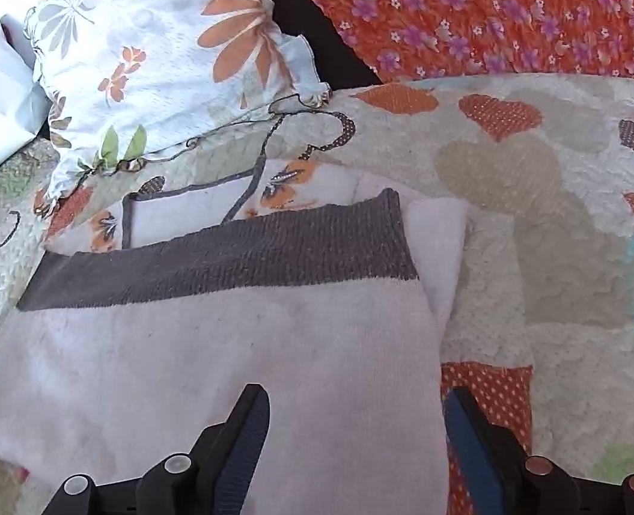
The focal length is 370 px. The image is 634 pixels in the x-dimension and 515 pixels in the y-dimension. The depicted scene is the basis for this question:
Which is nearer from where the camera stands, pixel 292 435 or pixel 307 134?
pixel 292 435

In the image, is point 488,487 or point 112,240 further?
point 112,240

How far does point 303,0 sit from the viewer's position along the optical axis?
0.399 m

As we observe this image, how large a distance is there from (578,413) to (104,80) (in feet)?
1.966

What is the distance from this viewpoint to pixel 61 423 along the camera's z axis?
206 mm

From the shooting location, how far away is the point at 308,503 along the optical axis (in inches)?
5.28

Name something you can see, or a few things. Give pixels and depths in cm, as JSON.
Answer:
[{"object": "quilted bed", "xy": [602, 254], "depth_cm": 21.1}, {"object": "folded fluffy pink garment", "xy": [265, 361], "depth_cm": 17.9}]

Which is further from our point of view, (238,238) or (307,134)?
(307,134)

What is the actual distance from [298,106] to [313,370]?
33.5 centimetres

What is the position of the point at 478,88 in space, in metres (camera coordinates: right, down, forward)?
(0.185, -0.208, 0.379)

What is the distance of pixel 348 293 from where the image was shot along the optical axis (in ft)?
0.649

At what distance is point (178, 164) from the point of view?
0.414 meters

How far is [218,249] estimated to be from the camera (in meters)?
0.265

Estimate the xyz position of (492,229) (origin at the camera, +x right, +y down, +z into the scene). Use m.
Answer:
(0.127, -0.023, 0.248)

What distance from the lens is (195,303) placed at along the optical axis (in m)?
0.219

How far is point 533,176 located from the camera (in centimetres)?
26.8

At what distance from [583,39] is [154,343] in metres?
0.592

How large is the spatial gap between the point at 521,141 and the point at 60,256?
498 millimetres
